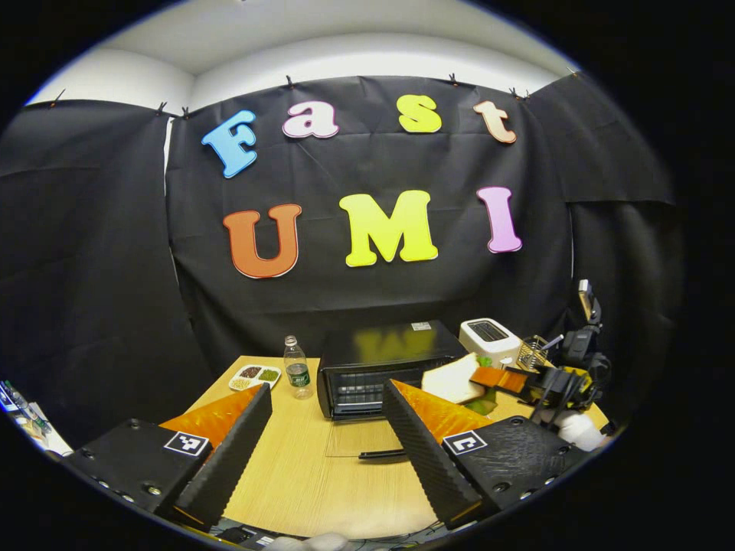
Q: What is the Euclidean distance between the spot at (231, 153) and the spot at (240, 240)? Use centimetres. Digits only.
A: 41.6
Q: Camera distance of the spot at (240, 240)? Use centimetres. Digits only.
A: 79.1
Q: Estimate the distance between the camera and the spot at (298, 102). Use centimetres. Digits only.
A: 73.9
Q: What's the camera depth reading for the spot at (275, 131)? Use centimetres. Digits only.
A: 75.4
Q: Checking: how far is the spot at (272, 290) from my camera right now? Use centimetres. Digits only.
A: 82.3
Q: Kindly provide the distance between the spot at (348, 132) and the spot at (272, 290). Use centimetres. Digits only.
A: 74.6
Q: Give me the depth of the spot at (210, 376). Use centimetres. Digits only.
A: 82.3
Q: Find the distance between the spot at (348, 132) and the camera. Use centimetres. Digits only.
A: 78.9
